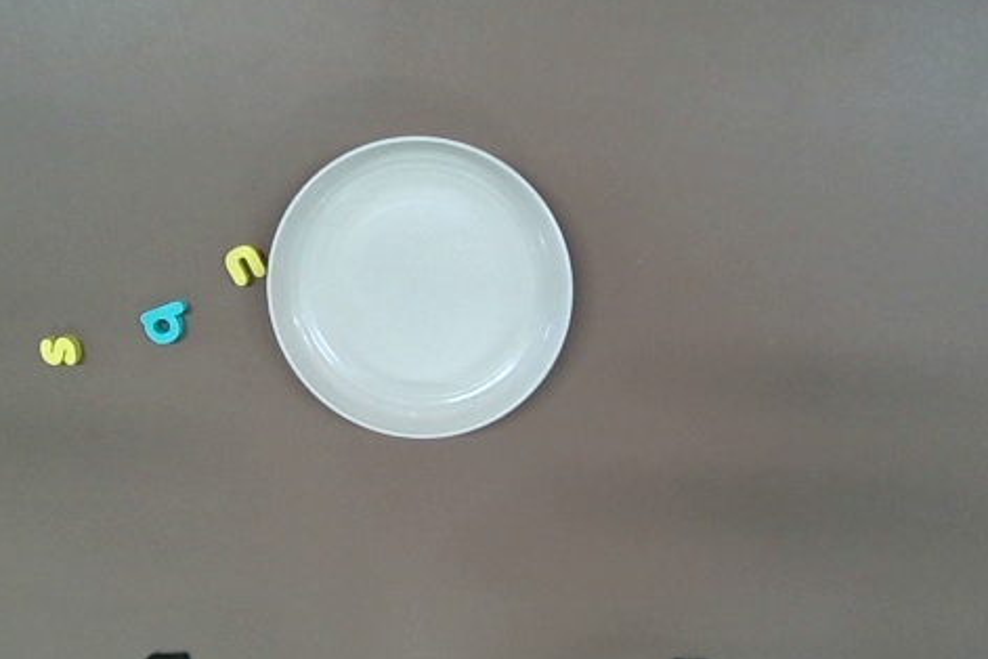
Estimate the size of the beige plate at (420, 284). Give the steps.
Physical size ≈ 20.2 cm
Edges: (267, 287), (573, 287)
Size in the image = 573 - 267 = 306 px
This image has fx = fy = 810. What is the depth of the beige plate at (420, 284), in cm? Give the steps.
Distance from the camera = focal length * physical size / size in the image = 810 * 20.2 / 306 = 53.5 cm
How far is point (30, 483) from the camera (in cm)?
59.8
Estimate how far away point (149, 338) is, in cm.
56.1
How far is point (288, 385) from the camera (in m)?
0.575
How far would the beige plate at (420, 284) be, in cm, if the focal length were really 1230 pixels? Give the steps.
Distance from the camera = focal length * physical size / size in the image = 1230 * 20.2 / 306 = 81.2 cm
